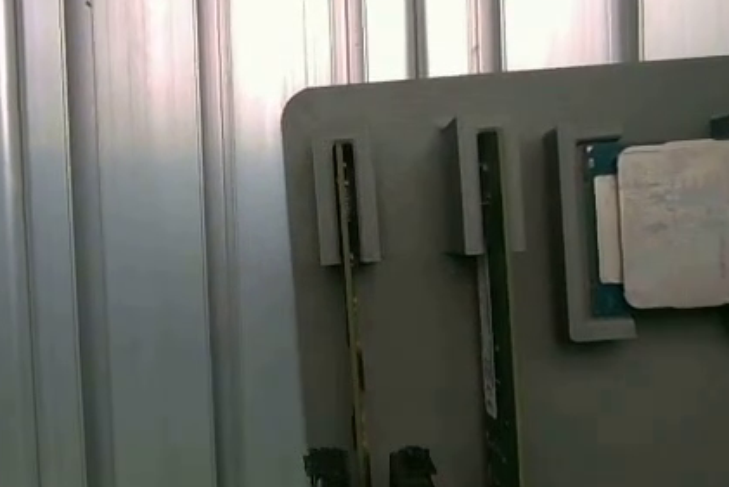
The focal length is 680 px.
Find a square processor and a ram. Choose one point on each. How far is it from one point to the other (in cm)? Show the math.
Square processor: pixel (693, 224), depth ≈ 17.5 cm
Ram: pixel (355, 335), depth ≈ 18.2 cm
Difference in the image plane ≈ 9.2 cm
Depth difference = 18.2 − 17.5 = 0.7 cm
Distance = √(difference in the image plane² + depth difference²) = √(9.2² + 0.7²) = 9.2 cm
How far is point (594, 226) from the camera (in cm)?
17.9
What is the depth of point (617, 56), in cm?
19.5
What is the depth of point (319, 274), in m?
0.195
